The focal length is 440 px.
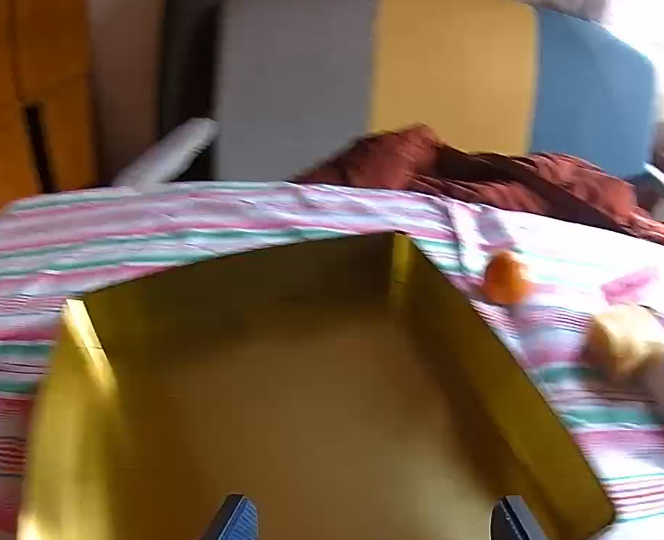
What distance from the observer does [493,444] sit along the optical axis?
0.24 meters

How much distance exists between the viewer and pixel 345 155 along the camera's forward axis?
0.69 metres

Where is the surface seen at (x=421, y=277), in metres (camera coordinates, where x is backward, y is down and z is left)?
(-0.336, 0.005, -0.068)

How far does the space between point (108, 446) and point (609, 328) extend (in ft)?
1.22

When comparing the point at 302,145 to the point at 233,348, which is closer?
the point at 233,348

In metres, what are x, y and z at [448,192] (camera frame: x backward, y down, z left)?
(-0.634, -0.119, -0.167)

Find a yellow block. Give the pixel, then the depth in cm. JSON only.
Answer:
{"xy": [624, 340], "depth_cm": 28.1}

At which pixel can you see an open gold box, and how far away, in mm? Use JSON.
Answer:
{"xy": [310, 399], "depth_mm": 277}

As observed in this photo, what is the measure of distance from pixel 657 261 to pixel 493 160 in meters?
0.30

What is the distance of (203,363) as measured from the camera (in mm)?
306

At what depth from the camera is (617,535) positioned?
0.18 meters

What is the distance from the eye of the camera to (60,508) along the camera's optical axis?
18.5 cm

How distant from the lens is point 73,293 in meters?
0.40

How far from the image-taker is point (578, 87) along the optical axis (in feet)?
3.03

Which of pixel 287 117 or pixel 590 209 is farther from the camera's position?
pixel 287 117

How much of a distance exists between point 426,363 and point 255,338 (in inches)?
5.04

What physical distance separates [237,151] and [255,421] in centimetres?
91.6

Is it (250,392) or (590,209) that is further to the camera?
(590,209)

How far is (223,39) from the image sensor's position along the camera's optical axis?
0.97 metres
